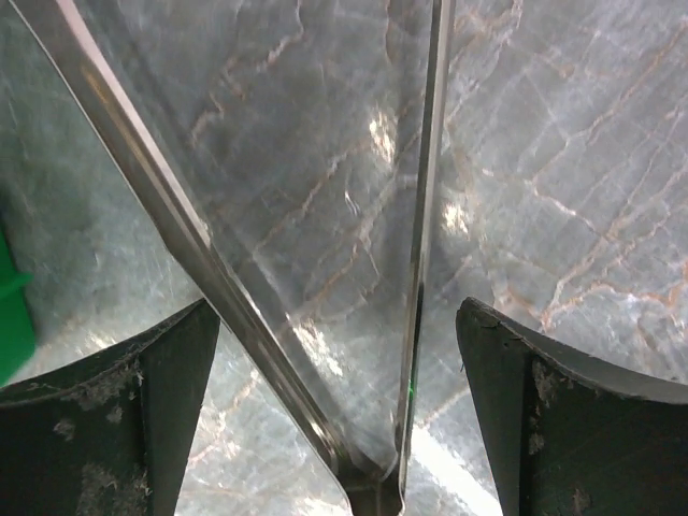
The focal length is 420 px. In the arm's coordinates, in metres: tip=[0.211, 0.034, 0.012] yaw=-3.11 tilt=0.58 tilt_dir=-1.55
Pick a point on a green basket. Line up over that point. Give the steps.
Green basket: at (17, 339)
Where the gripper would land: (336, 302)
Gap right in the image ≈ -0.107 m
Gap up in the image ≈ -0.006 m
Image right, in the arm's axes = (cos(yaw), sin(yaw)) = (cos(-3.11), sin(-3.11)) = (-1.000, -0.032)
Image up, in the arm's axes = (-sin(yaw), cos(yaw)) = (0.032, -1.000)
Move = gap right · image right + gap up · image up = -0.107 · (-1.000, -0.032) + (-0.006) · (0.032, -1.000) = (0.107, 0.009) m
New position = tip + move = (0.211, 0.034) + (0.107, 0.009) = (0.318, 0.043) m
Distance to move = √(0.107² + 0.009²) = 0.107 m
Lined up before the move (within 0.02 m)? 0.107 ≥ 0.02, so no
